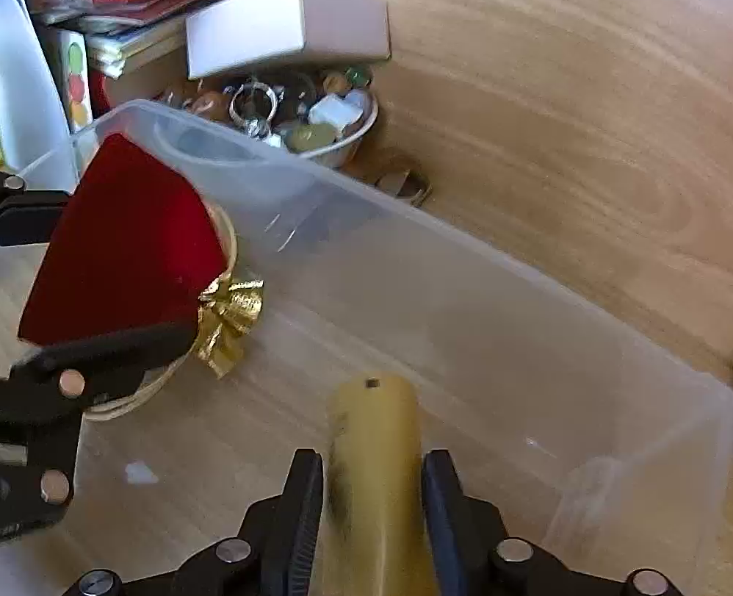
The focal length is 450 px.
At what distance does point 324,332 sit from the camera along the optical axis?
0.616 ft

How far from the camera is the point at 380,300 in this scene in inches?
6.61

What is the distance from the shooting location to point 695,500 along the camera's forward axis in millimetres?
86

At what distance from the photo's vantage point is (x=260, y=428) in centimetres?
15.9

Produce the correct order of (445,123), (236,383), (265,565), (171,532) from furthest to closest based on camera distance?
1. (445,123)
2. (236,383)
3. (171,532)
4. (265,565)

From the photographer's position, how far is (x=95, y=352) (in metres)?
0.110

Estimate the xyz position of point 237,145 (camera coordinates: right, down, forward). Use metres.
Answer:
(-0.048, -0.058, 0.159)

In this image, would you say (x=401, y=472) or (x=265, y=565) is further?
(x=401, y=472)

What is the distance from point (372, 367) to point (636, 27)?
0.605 feet

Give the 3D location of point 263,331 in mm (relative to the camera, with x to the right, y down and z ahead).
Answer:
(-43, 14, 186)

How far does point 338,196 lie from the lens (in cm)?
14.3

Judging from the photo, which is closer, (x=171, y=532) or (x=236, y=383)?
(x=171, y=532)

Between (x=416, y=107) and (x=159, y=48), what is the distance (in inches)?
5.23

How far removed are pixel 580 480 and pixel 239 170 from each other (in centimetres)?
17.8

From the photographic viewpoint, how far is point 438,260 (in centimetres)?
13.5

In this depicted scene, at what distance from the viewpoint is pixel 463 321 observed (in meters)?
0.148

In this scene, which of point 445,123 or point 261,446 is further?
point 445,123

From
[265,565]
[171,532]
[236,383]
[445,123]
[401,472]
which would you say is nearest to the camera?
[265,565]

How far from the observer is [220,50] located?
0.175 metres

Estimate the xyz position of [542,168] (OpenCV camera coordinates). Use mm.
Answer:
(87, -67, 210)

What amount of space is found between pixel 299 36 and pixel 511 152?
0.117 m

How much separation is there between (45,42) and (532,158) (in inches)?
10.19

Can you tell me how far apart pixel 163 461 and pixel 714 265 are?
0.873ft
